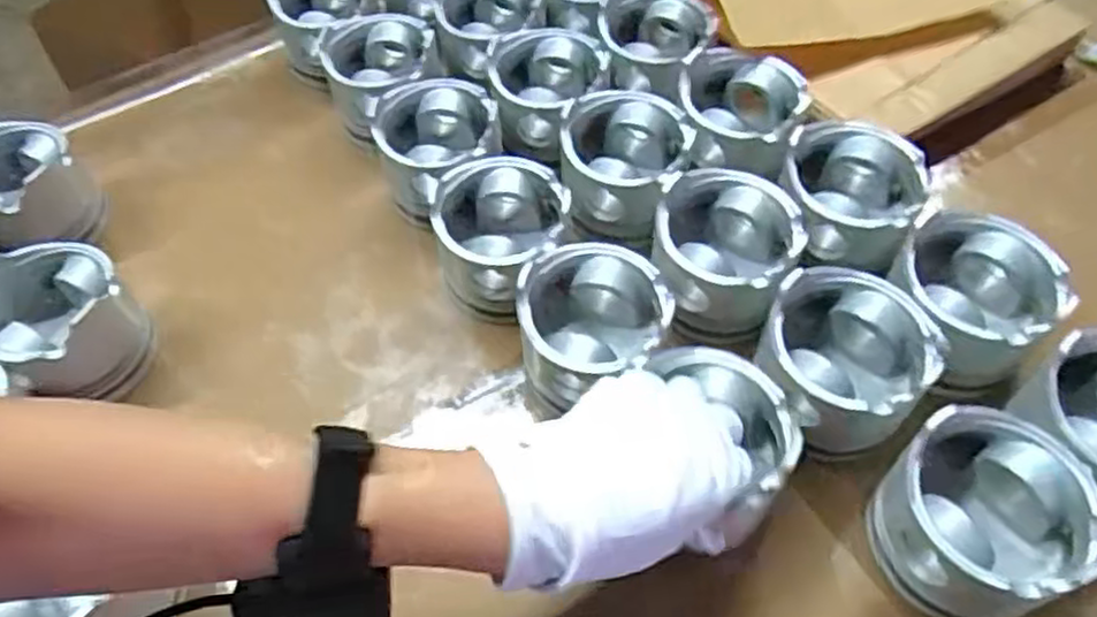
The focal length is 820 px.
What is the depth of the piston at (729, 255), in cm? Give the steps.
Endpoints: (726, 169), (726, 343)
Actual span ≈ 11.7 cm
Span in the image = 343 - 169 = 174 px
Distance from the camera = focal length × actual span / span in the image = 820 × 11.7 / 174 = 55.1 cm
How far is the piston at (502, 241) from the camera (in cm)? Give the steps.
Endpoints: (495, 156), (495, 319)
Actual span ≈ 11.5 cm
Span in the image = 319 - 156 = 163 px
Distance from the camera = focal length × actual span / span in the image = 820 × 11.5 / 163 = 57.9 cm
